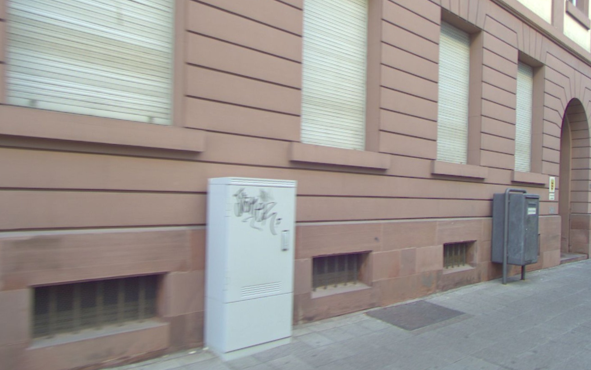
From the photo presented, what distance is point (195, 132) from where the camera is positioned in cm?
384

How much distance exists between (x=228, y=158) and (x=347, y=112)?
6.61ft

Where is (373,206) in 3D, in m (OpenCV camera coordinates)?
(0.97, 0.26, 5.60)

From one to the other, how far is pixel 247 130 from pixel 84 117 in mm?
1516

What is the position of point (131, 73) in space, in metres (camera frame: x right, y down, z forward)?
(-1.39, -0.90, 3.78)

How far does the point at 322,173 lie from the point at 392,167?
4.25ft

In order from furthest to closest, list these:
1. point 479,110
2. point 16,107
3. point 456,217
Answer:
point 479,110
point 456,217
point 16,107

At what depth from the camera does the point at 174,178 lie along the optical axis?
12.4 feet

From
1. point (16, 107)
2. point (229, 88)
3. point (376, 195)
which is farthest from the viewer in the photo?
point (376, 195)

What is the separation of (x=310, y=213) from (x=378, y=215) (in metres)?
1.19

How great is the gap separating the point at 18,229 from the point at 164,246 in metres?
1.07

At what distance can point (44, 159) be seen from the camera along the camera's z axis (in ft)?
10.2

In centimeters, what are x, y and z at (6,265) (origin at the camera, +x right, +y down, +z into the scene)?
(-192, 51, 290)

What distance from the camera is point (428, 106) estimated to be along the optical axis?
20.9 feet

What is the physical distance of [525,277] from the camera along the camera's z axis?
25.9 ft

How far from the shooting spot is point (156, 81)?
3.93 metres

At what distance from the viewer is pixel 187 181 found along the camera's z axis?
3.86 metres

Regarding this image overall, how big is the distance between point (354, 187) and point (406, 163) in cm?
110

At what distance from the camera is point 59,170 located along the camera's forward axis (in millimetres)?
3164

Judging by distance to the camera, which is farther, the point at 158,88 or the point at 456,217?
the point at 456,217

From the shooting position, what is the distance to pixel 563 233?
11686mm

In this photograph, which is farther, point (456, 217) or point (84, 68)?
point (456, 217)

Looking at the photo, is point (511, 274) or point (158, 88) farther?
point (511, 274)
